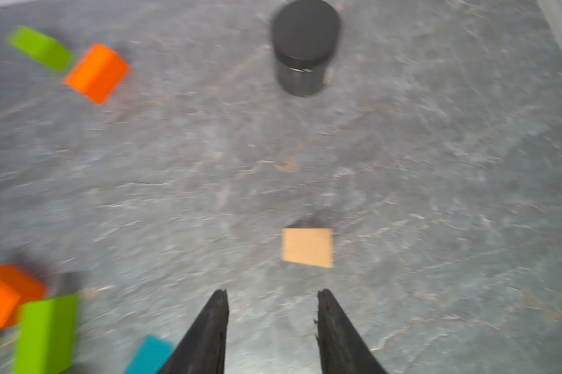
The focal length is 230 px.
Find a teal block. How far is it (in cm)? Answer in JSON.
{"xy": [155, 351], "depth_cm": 21.7}
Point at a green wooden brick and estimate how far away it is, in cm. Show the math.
Location: (26, 40)
Edges: (34, 58), (47, 36)
Size in pixels = √((47 - 34)² + (58 - 36)²) = 26 px
Actual size ≈ 3.2 cm
Depth = focal length × actual size / size in pixels = 230 × 3.2 / 26 = 28.3 cm
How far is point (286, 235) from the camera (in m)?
0.23
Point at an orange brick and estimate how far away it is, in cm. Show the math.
Location: (100, 71)
Edges: (82, 93), (114, 51)
Size in pixels = √((114 - 82)² + (93 - 51)²) = 53 px
Actual size ≈ 6.2 cm
Depth = focal length × actual size / size in pixels = 230 × 6.2 / 53 = 26.9 cm
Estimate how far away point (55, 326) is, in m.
0.21
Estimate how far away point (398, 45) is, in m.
0.28
